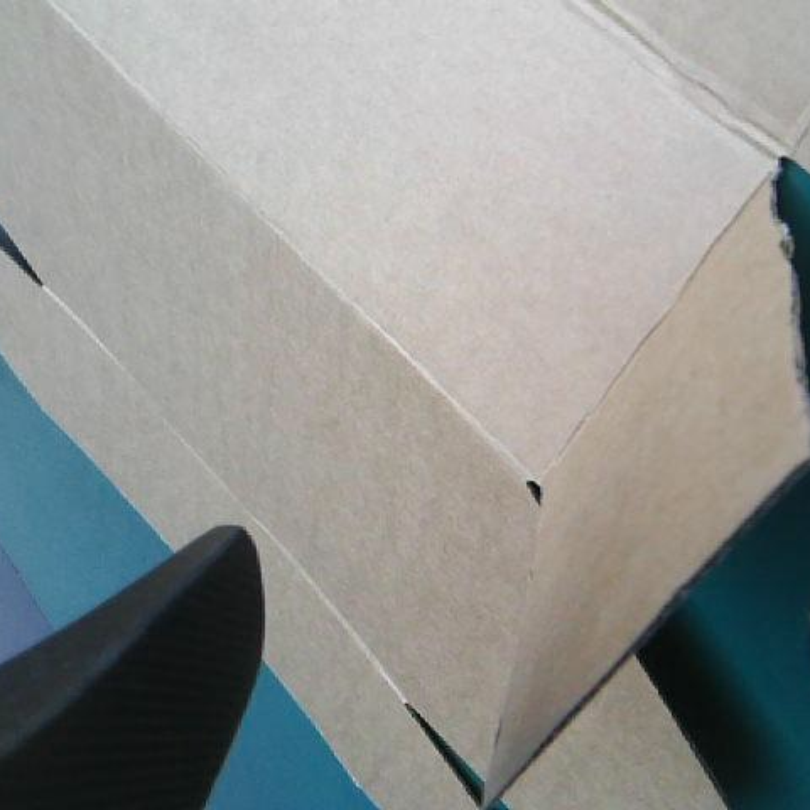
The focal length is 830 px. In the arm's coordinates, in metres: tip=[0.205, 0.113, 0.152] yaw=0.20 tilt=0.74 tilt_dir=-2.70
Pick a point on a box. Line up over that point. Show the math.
Box: pixel (409, 203)
Going straight down, the gripper lands at: (605, 527)
Gap right in the picture ≈ -0.102 m
Gap up in the picture ≈ 0.018 m
Picture right, in the arm's axes = (cos(yaw), sin(yaw)) = (cos(0.20), sin(0.20)) = (0.980, 0.199)
Picture up, in the arm's axes = (-sin(yaw), cos(yaw)) = (-0.199, 0.980)
Move = gap right · picture right + gap up · picture up = -0.102 · (0.980, 0.199) + 0.018 · (-0.199, 0.980) = (-0.104, -0.003) m
Target = tip + move = (0.205, 0.113) + (-0.104, -0.003) = (0.101, 0.110) m
Distance to move = √((-0.104)² + (-0.003)²) = 0.104 m
Lined up before the move (within 0.02 m)? 0.104 ≥ 0.02, so no
